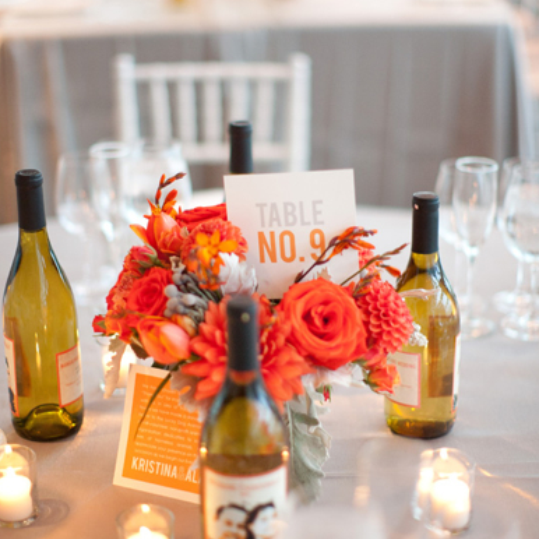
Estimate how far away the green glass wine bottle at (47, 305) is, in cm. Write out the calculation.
Endpoints: (27, 170), (49, 441)
Actual span: about 30.9 cm
Span in the image = sqrt((49 - 27)^2 + (441 - 170)^2) = 272 px
Focal length: about 870 px
Distance from the camera = focal length * actual span / span in the image = 870 * 30.9 / 272 = 98.8 cm
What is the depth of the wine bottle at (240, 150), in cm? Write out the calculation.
Endpoints: (240, 120), (241, 174)
Actual span: about 6.5 cm
Span in the image = sqrt((241 - 240)^2 + (174 - 120)^2) = 54 px
Distance from the camera = focal length * actual span / span in the image = 870 * 6.5 / 54 = 104.7 cm
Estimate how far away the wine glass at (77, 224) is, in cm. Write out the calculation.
Endpoints: (70, 152), (87, 303)
Actual span: about 23.0 cm
Span in the image = sqrt((87 - 70)^2 + (303 - 152)^2) = 152 px
Distance from the camera = focal length * actual span / span in the image = 870 * 23.0 / 152 = 131.6 cm
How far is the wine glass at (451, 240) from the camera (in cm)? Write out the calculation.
Endpoints: (444, 159), (460, 307)
Actual span: about 21.2 cm
Span in the image = sqrt((460 - 444)^2 + (307 - 159)^2) = 149 px
Distance from the camera = focal length * actual span / span in the image = 870 * 21.2 / 149 = 123.8 cm
